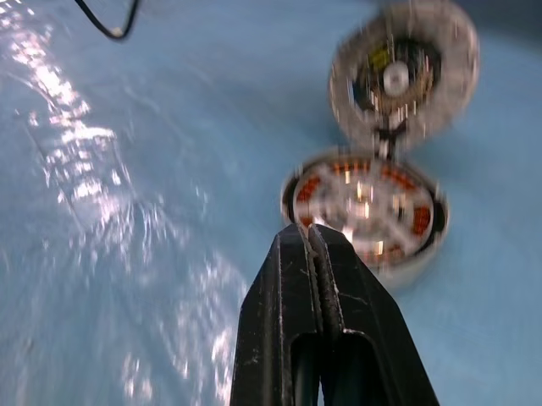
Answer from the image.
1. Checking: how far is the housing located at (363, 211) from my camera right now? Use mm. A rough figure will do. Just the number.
184
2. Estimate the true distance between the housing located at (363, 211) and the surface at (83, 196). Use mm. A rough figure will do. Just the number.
201
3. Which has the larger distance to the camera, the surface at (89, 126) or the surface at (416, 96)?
surface at (89, 126)
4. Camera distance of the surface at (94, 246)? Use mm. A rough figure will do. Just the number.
217
